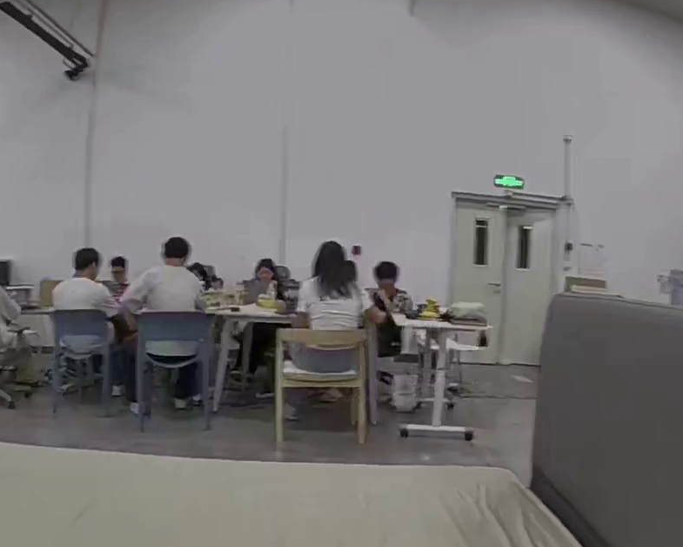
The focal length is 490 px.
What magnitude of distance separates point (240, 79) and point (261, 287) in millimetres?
3112

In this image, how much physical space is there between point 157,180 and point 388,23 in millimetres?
3624

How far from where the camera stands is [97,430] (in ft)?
9.549

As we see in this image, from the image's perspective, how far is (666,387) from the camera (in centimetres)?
70.5

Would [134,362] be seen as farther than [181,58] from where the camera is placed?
No

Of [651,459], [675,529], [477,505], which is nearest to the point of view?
[675,529]

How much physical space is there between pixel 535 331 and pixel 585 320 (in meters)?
5.783

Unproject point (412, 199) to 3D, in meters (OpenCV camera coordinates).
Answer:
(0.888, -0.944, 6.184)

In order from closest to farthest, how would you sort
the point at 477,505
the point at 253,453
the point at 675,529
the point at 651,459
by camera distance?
the point at 675,529 < the point at 651,459 < the point at 477,505 < the point at 253,453

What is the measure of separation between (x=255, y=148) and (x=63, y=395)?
3724mm

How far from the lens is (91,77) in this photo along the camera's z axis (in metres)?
6.006

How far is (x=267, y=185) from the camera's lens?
6098 millimetres

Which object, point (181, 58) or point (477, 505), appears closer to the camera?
point (477, 505)

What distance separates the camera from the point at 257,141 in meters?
6.092

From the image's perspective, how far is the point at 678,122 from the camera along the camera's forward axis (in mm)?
6347

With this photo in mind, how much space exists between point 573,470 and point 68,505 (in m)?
1.174

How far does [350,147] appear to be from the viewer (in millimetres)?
6146

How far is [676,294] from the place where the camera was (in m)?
4.117

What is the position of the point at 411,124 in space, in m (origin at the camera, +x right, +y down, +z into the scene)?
(0.884, -1.903, 6.183)

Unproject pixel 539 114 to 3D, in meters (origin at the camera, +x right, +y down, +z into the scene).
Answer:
(2.644, -2.218, 6.257)

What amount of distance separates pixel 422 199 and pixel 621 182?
2942mm

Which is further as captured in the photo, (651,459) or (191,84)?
(191,84)

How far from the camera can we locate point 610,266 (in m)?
6.313
